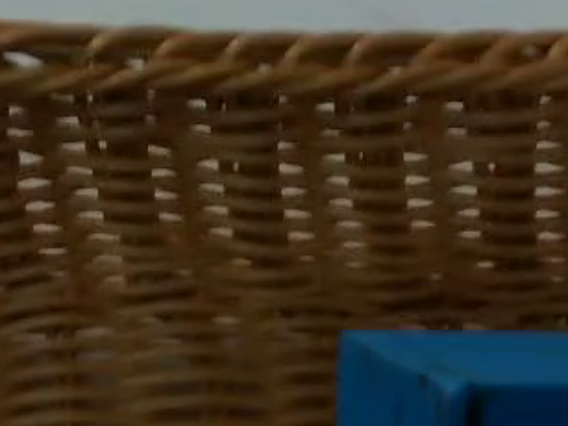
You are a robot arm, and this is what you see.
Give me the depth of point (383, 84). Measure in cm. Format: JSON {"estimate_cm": 19.8}
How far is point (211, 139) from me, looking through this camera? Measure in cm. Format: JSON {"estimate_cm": 20.0}
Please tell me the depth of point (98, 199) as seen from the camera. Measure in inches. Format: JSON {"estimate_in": 8.1}
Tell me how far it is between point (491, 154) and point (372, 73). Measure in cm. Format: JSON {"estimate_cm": 2.8}
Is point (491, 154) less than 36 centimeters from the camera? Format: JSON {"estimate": true}
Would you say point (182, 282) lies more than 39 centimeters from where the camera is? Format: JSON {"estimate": false}
